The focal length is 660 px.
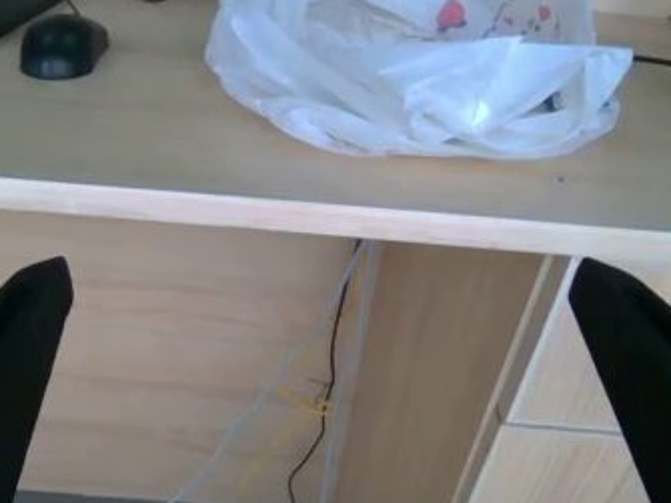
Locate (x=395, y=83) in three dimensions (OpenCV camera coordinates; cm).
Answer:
(2.7, -7.8, 31.8)

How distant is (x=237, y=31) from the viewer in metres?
0.42

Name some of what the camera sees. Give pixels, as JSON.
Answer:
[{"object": "shopping bag", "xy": [417, 43]}]

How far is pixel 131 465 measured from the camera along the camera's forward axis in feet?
3.90

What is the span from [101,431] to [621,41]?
99.1 centimetres

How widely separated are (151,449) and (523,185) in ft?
3.21

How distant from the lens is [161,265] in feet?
3.09

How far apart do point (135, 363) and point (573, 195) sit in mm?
833

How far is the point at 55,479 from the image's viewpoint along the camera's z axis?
1.22 m

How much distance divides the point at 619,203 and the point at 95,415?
0.99 metres

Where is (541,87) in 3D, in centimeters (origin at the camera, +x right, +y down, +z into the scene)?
(9.5, -7.5, 32.1)

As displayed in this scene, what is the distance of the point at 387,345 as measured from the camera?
2.616ft

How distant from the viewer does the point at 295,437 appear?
1128 mm

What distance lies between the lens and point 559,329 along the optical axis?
0.39 m

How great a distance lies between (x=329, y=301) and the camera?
971 millimetres

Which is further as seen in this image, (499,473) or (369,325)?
(369,325)

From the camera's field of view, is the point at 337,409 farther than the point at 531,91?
Yes

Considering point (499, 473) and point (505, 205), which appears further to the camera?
point (499, 473)
